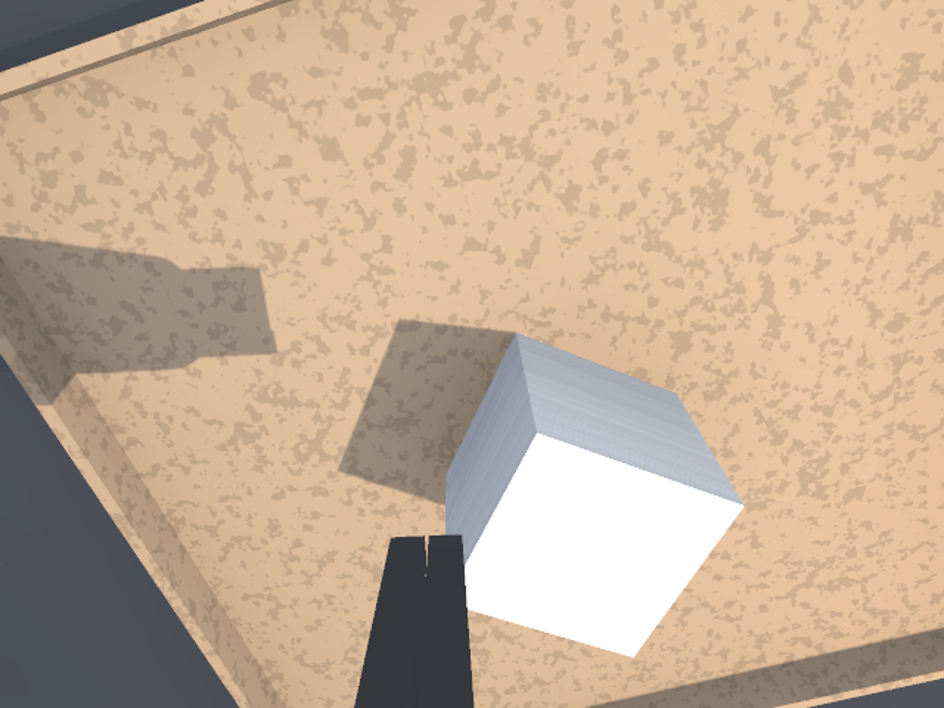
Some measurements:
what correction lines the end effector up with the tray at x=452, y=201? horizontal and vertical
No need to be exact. right by 0 centimetres, then up by 5 centimetres
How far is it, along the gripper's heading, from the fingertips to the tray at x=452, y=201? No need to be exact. 8 centimetres
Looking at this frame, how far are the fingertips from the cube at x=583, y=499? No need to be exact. 4 centimetres
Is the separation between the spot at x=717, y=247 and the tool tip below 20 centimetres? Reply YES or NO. YES
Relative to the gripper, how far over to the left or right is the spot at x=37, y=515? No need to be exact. left by 13 centimetres
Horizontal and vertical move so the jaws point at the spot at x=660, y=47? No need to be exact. right by 6 centimetres, then up by 8 centimetres
